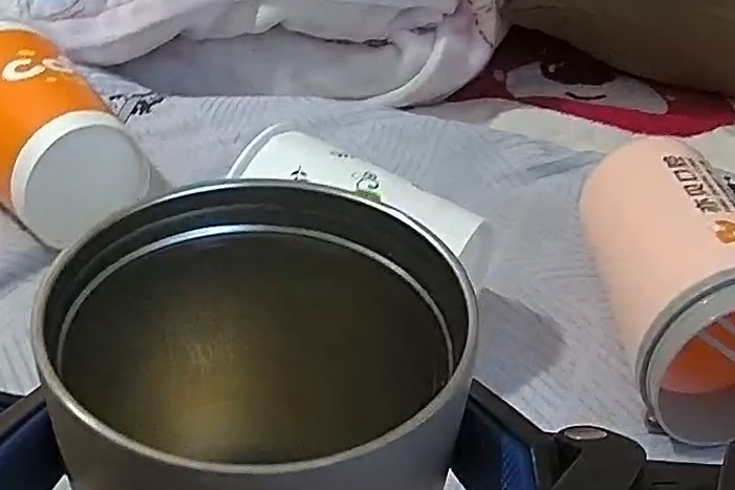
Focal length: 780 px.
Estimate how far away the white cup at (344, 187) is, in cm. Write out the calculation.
Physical size ≈ 8.8 cm
Edges: (248, 146), (492, 252)
Size in pixels = √((492 - 248)² + (252 - 146)²) = 266 px
Distance = focal length × physical size / size in pixels = 780 × 8.8 / 266 = 25.8 cm
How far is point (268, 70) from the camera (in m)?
0.459
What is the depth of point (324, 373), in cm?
14.7
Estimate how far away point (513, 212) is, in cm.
33.2
